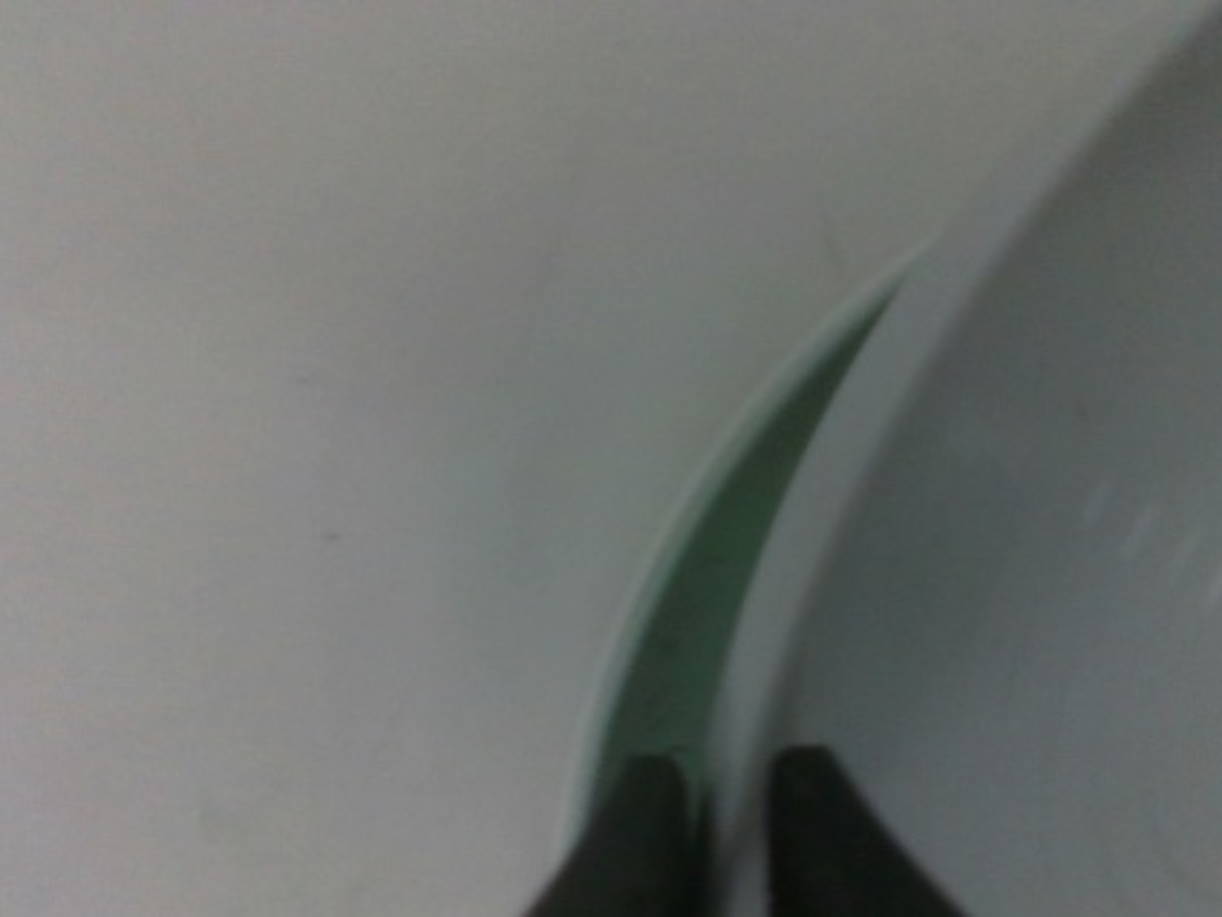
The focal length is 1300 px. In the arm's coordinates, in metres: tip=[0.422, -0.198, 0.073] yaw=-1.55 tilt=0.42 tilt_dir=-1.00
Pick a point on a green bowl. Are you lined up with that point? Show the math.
Green bowl: pixel (704, 563)
Spot straight below the gripper: (577, 711)
Gap right in the picture ≈ 0.016 m
Gap up in the picture ≈ 0.018 m
Picture right, in the arm's axes = (cos(yaw), sin(yaw)) = (cos(-1.55), sin(-1.55)) = (0.021, -1.000)
Picture up, in the arm's axes = (-sin(yaw), cos(yaw)) = (1.000, 0.021)
Move = gap right * picture right + gap up * picture up = 0.016 * (0.021, -1.000) + 0.018 * (1.000, 0.021) = (0.018, -0.016) m
New position = tip + move = (0.422, -0.198) + (0.018, -0.016) = (0.440, -0.214) m
Length of the move = sqrt(0.018^2 + (-0.016)^2) = 0.024 m
Lined up (within 0.02 m)? 0.024 >= 0.02, so no
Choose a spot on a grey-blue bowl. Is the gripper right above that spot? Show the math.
Grey-blue bowl: pixel (1209, 578)
Spot straight below the gripper: (577, 711)
Gap right in the picture ≈ 0.073 m
Gap up in the picture ≈ 0.015 m
Picture right, in the arm's axes = (cos(yaw), sin(yaw)) = (cos(-1.55), sin(-1.55)) = (0.021, -1.000)
Picture up, in the arm's axes = (-sin(yaw), cos(yaw)) = (1.000, 0.021)
Move = gap right * picture right + gap up * picture up = 0.073 * (0.021, -1.000) + 0.015 * (1.000, 0.021) = (0.017, -0.073) m
New position = tip + move = (0.422, -0.198) + (0.017, -0.073) = (0.439, -0.271) m
Length of the move = sqrt(0.017^2 + (-0.073)^2) = 0.075 m
Lined up (within 0.02 m)? 0.075 >= 0.02, so no
